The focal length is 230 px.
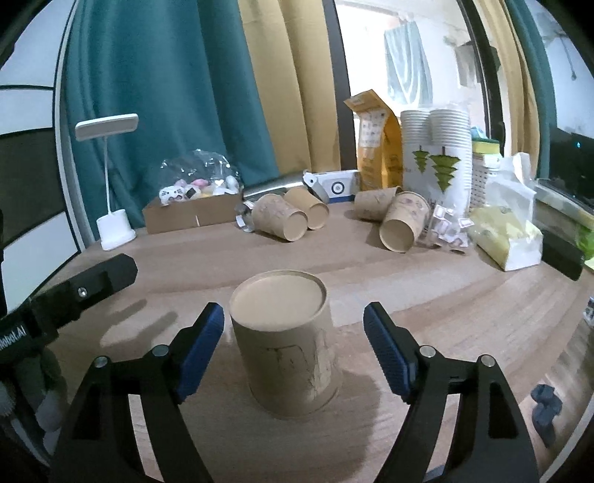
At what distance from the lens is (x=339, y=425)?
0.109 metres

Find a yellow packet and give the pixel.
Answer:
(509, 238)

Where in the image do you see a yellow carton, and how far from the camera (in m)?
(375,145), 0.418 m

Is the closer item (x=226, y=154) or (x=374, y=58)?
(x=226, y=154)

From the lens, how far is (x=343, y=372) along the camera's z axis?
0.150m

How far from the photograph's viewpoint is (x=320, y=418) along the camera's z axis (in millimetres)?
116

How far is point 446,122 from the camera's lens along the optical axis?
0.254 m

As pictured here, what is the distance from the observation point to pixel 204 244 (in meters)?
0.401

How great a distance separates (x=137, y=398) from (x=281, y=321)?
6.10 inches

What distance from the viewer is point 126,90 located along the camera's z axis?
387 mm

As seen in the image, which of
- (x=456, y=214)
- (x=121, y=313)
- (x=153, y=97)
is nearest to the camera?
(x=121, y=313)

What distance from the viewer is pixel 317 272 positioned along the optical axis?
0.284 meters

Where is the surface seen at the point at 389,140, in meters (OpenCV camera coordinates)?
(0.186, -0.201, 0.387)

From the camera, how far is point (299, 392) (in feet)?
0.367

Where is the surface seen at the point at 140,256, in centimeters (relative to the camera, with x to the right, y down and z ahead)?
(-30.3, 2.6, 37.7)

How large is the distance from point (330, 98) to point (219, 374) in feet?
1.867

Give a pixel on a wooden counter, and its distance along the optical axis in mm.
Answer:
(427,297), 208 mm

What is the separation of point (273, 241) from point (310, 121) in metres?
0.315

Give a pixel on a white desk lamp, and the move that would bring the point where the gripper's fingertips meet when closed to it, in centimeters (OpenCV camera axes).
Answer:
(111, 223), offset (-46.4, -8.7, 31.3)

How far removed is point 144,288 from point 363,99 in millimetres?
513

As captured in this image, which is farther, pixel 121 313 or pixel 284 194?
pixel 284 194
